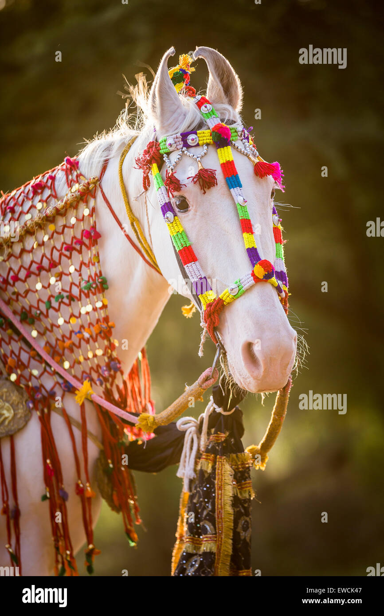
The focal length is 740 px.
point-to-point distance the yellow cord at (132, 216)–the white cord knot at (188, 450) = 0.6m.
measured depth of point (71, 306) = 1.7m.
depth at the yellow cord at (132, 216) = 1.6m.
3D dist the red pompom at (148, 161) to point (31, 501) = 0.8m.
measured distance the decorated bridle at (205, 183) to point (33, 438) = 0.7m.
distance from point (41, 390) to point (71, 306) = 0.2m.
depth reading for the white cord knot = 1.7m.
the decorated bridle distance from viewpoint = 1.5m.
